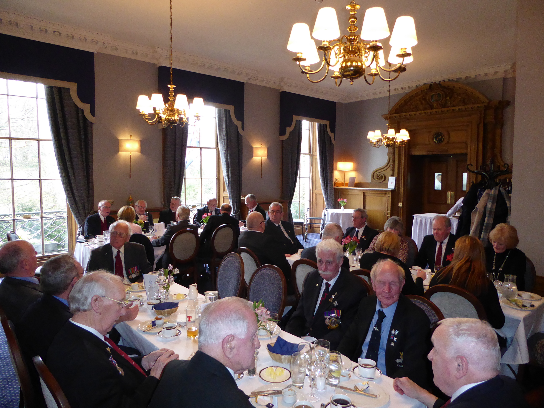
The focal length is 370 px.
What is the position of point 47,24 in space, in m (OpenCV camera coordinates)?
(-3.58, -2.85, 5.85)

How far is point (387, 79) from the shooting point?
8859mm

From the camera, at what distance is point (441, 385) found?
4.81 ft

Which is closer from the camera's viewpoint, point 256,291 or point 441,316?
point 441,316

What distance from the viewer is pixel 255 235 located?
430 centimetres

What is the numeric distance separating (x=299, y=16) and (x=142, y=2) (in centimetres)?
230

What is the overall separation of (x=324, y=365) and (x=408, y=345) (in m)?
0.65

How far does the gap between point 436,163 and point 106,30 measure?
8.17 m

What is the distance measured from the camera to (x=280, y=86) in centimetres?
941

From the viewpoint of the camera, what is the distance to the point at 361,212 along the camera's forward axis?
16.9ft

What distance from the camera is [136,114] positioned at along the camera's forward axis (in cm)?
714

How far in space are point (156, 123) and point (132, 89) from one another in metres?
0.76

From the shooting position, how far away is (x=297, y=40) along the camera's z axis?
331 centimetres

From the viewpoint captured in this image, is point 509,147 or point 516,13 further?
point 509,147

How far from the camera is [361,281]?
274 centimetres

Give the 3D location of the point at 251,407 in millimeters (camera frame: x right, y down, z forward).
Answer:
(-74, 721, 1301)

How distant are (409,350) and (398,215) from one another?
321 inches

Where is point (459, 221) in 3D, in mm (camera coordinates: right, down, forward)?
(3218, 300, 6320)

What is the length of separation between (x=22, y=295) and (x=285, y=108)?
26.3ft

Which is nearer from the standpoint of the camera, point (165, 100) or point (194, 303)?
point (194, 303)

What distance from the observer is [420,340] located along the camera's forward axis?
82.7 inches

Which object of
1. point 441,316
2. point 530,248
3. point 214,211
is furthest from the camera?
point 214,211

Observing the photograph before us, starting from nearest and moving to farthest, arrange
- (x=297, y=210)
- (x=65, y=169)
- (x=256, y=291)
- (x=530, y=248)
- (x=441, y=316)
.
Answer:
(x=441, y=316) < (x=256, y=291) < (x=530, y=248) < (x=65, y=169) < (x=297, y=210)
